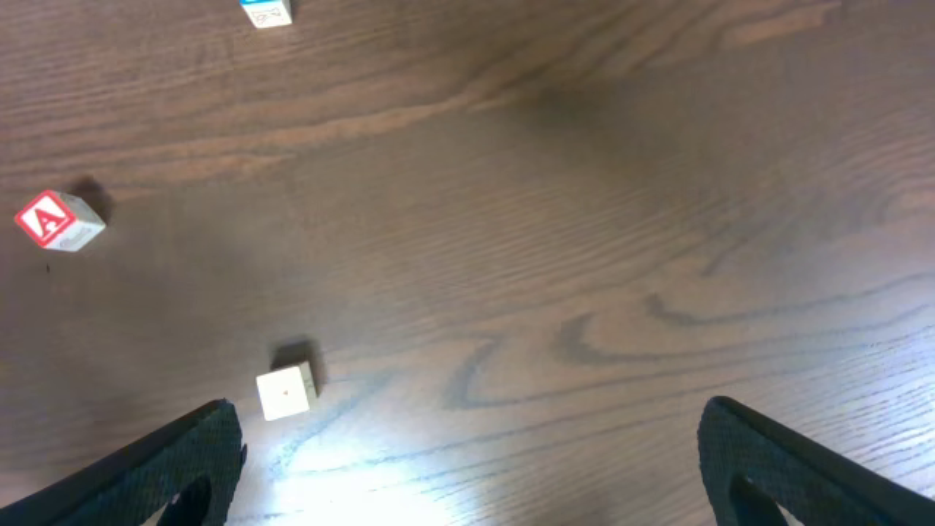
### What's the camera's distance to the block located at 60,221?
320 mm

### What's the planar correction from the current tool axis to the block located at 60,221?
276 mm to the left, 37 mm down

